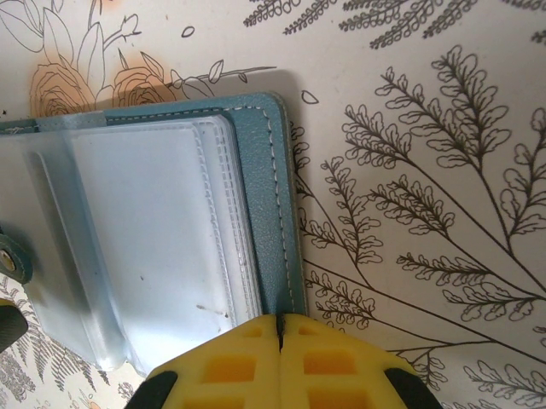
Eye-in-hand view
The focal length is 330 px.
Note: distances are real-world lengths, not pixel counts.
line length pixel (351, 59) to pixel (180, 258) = 0.07 metres
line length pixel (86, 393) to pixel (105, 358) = 0.08 metres
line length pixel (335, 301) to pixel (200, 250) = 0.04 metres
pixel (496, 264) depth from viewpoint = 0.07 metres
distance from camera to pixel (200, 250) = 0.09 metres
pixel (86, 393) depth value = 0.19 metres
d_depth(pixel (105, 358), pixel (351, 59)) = 0.07 metres
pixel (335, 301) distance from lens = 0.09 metres
